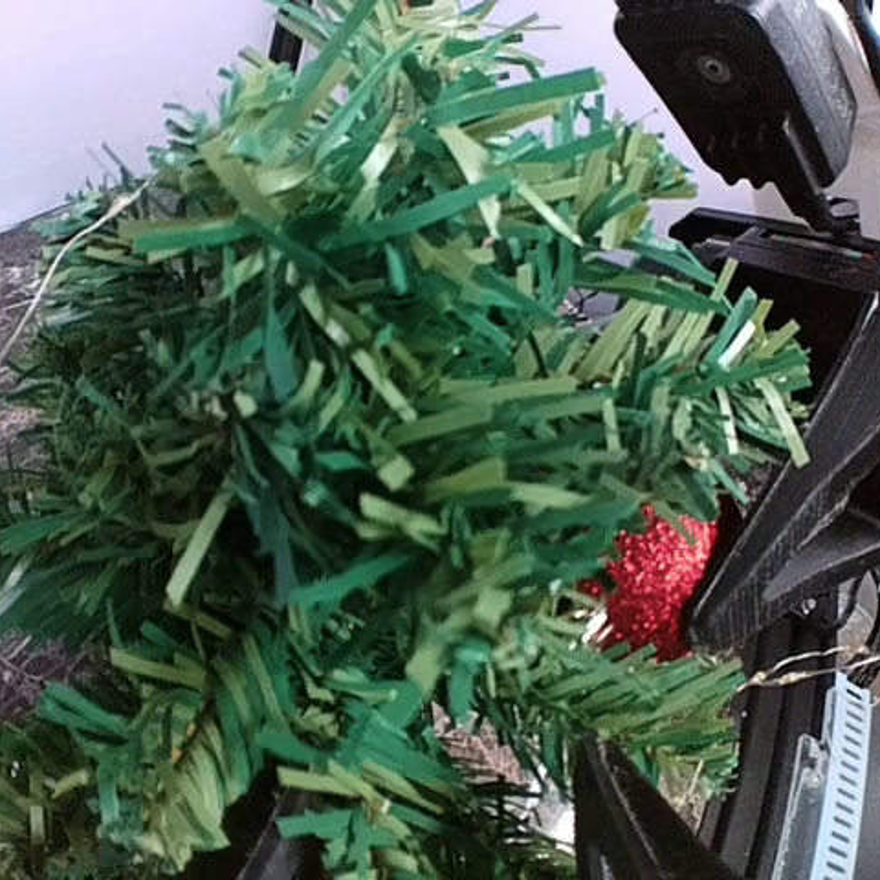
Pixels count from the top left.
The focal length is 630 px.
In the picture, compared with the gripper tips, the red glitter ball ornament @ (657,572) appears higher.
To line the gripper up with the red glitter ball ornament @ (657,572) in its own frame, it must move 0.021 metres up.
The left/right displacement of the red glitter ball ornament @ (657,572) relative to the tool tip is 0.038 metres right.
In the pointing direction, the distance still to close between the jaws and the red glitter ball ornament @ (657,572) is 0.027 metres.
